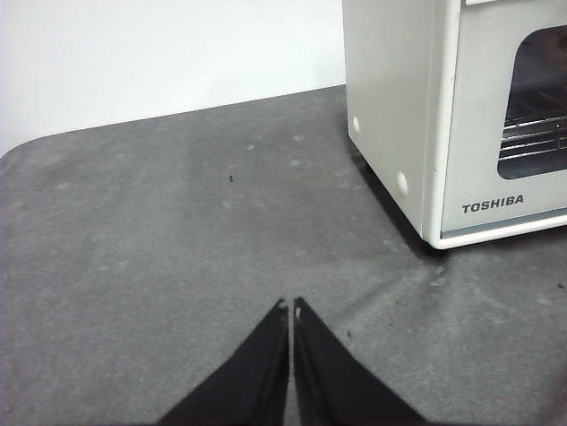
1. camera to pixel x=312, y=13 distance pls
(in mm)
647 millimetres.
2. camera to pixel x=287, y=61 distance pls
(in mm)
682 millimetres.
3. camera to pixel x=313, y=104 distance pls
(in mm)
649 millimetres.
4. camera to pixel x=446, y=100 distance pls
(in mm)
218 millimetres.
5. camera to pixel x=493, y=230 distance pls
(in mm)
274 millimetres.
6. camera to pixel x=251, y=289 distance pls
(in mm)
308 millimetres.
